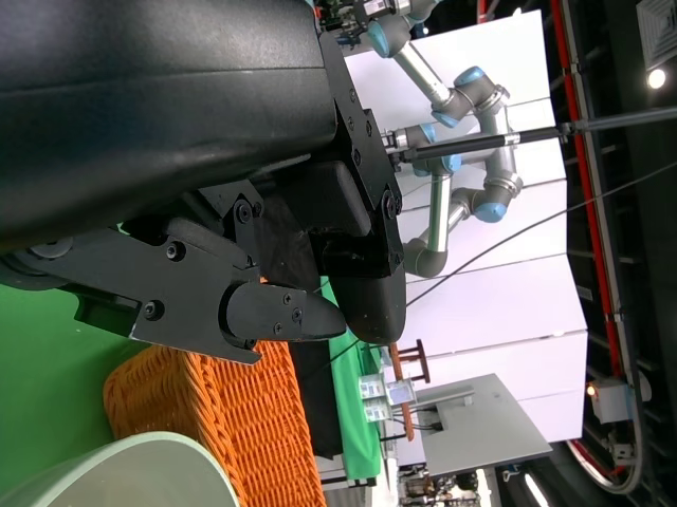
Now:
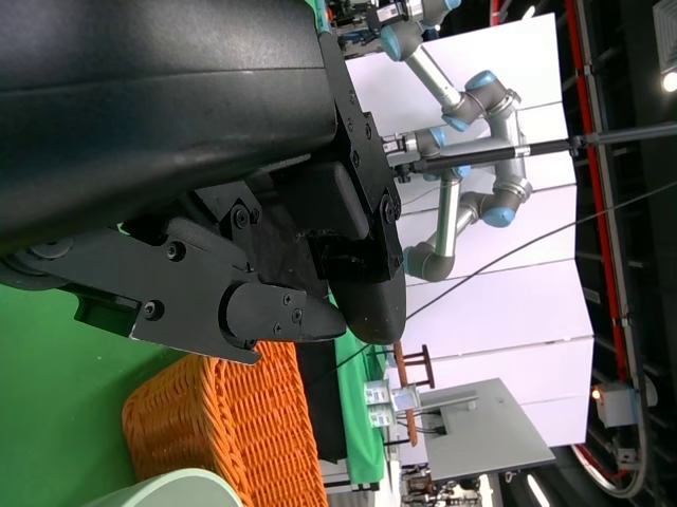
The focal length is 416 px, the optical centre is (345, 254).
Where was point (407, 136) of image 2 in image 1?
[397, 132]
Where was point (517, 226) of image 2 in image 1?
[508, 220]
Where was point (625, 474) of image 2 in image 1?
[622, 470]
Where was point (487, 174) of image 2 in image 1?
[477, 170]
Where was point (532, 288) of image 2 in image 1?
[525, 284]
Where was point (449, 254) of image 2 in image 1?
[441, 249]
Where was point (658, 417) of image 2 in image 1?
[653, 412]
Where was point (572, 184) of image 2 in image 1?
[562, 179]
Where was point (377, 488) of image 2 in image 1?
[374, 484]
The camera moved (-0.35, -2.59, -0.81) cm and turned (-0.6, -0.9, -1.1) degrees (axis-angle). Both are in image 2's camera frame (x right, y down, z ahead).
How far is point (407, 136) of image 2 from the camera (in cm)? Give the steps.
In image 1: (397, 132)
Lens distortion: small
Without the rotation = (397, 132) rotated by (0.6, 0.9, 1.1) degrees = (406, 128)
Disparity in y = 128 - 136 = -8 px, too small to triangulate
Depth by eye ≈ 148.0 cm
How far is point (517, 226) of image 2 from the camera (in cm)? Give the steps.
In image 1: (508, 220)
Lens distortion: small
Without the rotation = (508, 220) rotated by (0.6, 0.9, 1.1) degrees = (516, 219)
Disparity in y = 219 - 226 = -7 px, too small to triangulate
Depth by eye ≈ 209.0 cm
